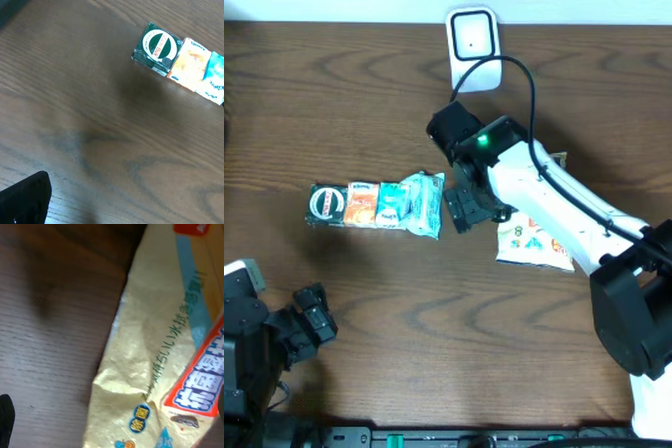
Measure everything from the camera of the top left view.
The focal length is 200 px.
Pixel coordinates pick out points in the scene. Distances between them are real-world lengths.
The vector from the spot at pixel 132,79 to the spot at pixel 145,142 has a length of 98 mm.
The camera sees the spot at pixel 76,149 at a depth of 273 mm.
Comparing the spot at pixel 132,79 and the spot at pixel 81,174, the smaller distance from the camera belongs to the spot at pixel 81,174.
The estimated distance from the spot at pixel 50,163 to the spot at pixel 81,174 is 40 mm.
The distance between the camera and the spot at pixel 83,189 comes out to 262 mm.
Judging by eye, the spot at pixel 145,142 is 285 mm from the camera.
